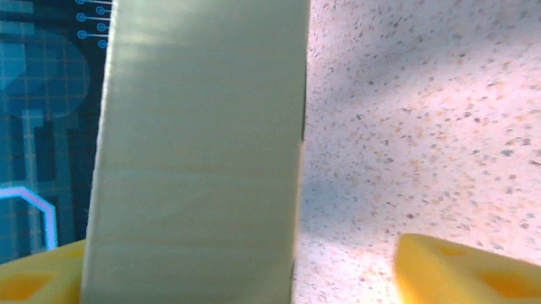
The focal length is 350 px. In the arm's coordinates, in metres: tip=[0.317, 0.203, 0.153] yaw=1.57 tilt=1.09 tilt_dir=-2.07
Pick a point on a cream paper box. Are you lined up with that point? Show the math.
Cream paper box: pixel (193, 212)
Where the gripper would land if lowered straight down: (521, 186)
Gap right in the picture ≈ 0.016 m, after correcting for the viewing angle (in raw pixels, the point is left of the landing spot)
Gap up in the picture ≈ 0.018 m, after correcting for the viewing angle (in raw pixels, the point is below the landing spot)
Picture right, in the arm's axes = (cos(yaw), sin(yaw)) = (cos(1.57), sin(1.57)) = (0.001, 1.000)
Picture up, in the arm's axes = (-sin(yaw), cos(yaw)) = (-1.000, 0.001)
Move = gap right * picture right + gap up * picture up = 0.016 * (0.001, 1.000) + 0.018 * (-1.000, 0.001) = (-0.018, 0.016) m
New position = tip + move = (0.317, 0.203) + (-0.018, 0.016) = (0.299, 0.219) m
Length of the move = sqrt((-0.018)^2 + 0.016^2) = 0.024 m
Lined up (within 0.02 m)? 0.024 >= 0.02, so no
